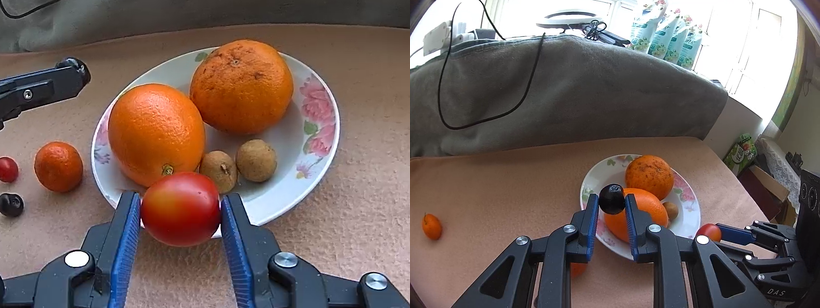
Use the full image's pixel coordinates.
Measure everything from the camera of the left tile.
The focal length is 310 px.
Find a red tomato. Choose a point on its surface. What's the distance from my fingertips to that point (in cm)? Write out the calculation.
Where the fingertips would meet: at (179, 208), depth: about 12.9 cm
Red tomato: at (181, 204), depth: about 11.1 cm
Forward = object depth - fingertip depth = 11.1 - 12.9 = -1.8 cm
Right of the fingertips: about 0.1 cm
Down from the fingertips: about -0.7 cm
Straight-line distance = sqrt(forward^2 + right^2 + down^2) = sqrt((-1.8)^2 + 0.1^2 + (-0.7)^2) = 1.9 cm
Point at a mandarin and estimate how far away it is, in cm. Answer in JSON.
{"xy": [58, 167], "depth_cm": 22.5}
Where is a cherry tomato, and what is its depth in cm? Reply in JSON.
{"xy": [6, 169], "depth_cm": 26.0}
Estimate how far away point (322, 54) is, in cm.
26.3
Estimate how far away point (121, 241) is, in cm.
8.6
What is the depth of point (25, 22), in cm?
41.2
